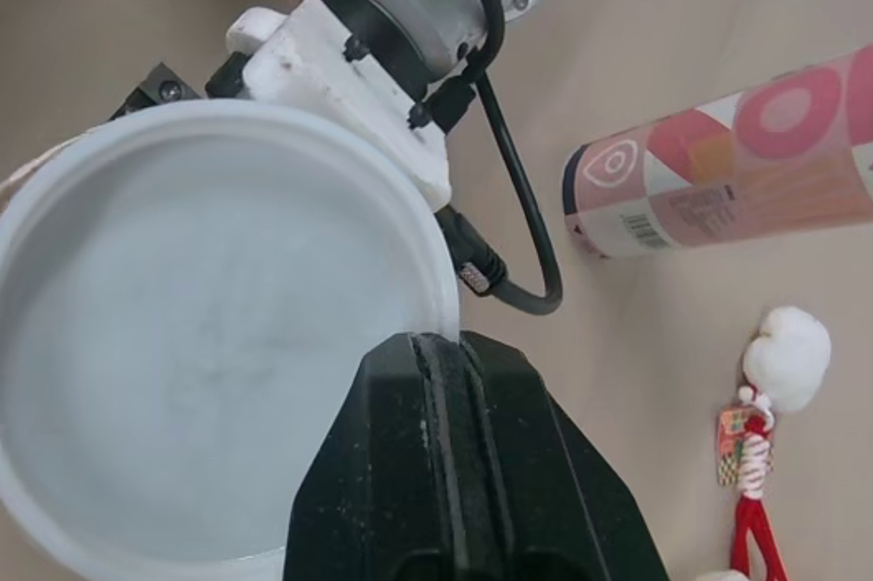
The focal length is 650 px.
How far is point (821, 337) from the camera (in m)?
0.421
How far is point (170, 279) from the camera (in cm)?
10.1
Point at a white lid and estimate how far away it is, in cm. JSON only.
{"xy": [184, 291], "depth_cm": 10.2}
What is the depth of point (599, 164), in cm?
32.8
